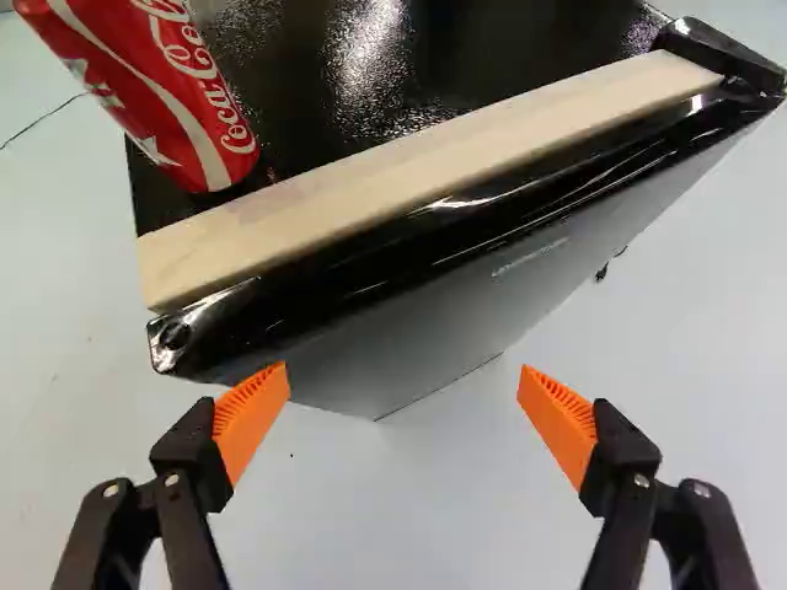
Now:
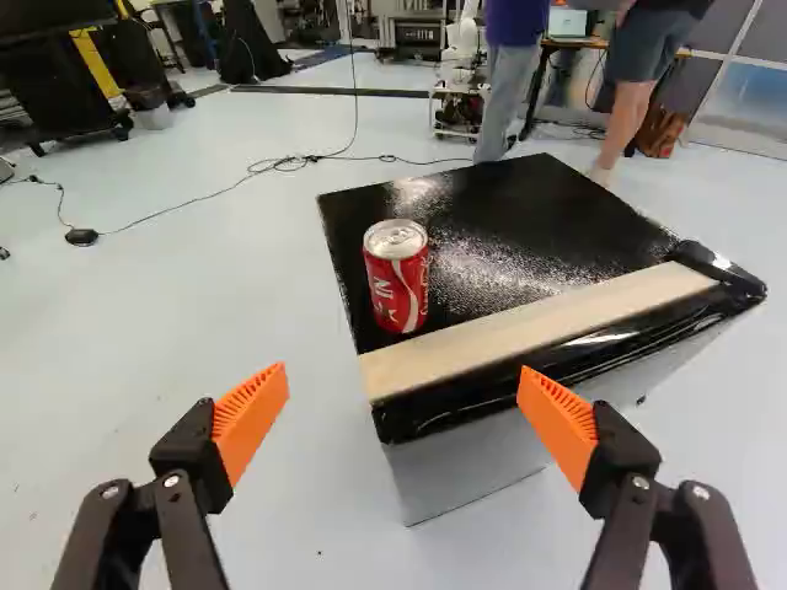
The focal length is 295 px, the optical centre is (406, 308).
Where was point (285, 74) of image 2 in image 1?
out of view
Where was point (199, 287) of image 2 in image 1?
[103, 209]
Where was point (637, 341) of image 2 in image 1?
[597, 170]
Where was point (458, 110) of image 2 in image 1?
out of view
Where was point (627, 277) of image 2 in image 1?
[591, 73]
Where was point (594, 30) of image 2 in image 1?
out of view
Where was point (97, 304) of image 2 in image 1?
out of view
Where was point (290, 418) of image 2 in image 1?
hidden
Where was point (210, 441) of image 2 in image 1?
on the gripper
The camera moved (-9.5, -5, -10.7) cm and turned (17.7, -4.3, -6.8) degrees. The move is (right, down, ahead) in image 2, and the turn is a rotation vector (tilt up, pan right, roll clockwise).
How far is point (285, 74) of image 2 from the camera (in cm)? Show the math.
Same point in image 1: out of view, so can't triangulate
Estimated depth ≈ 459.1 cm
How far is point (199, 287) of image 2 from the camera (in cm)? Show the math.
Same point in image 1: (103, 209)
Lens distortion: too large to triangulate
Estimated depth ≈ 151.7 cm
